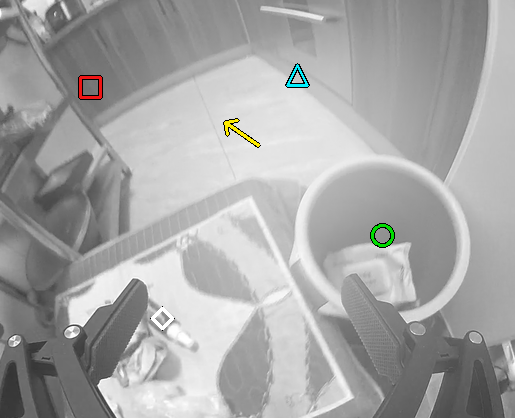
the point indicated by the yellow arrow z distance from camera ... 97 centimeters.
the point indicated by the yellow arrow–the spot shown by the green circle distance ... 78 centimeters.
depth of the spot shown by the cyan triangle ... 97 centimeters.
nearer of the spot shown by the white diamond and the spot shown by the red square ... The spot shown by the white diamond.
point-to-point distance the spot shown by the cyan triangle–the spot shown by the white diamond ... 107 centimeters.
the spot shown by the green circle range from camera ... 45 centimeters.
